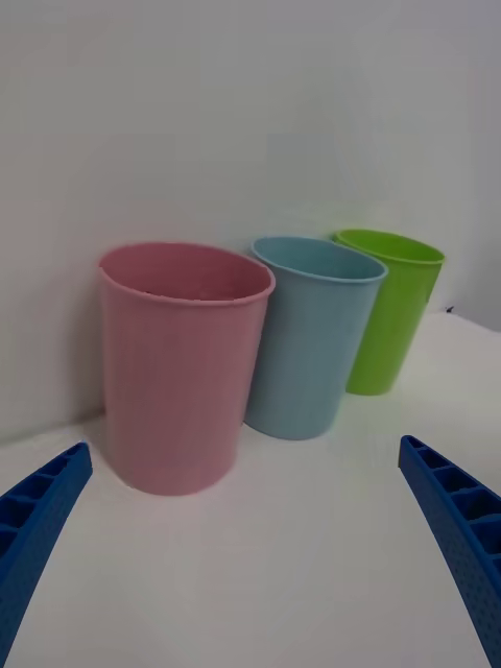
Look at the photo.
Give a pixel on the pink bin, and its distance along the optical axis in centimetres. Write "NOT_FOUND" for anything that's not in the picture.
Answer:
[181, 365], 35 cm
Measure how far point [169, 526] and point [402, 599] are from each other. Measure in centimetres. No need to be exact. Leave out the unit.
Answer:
22
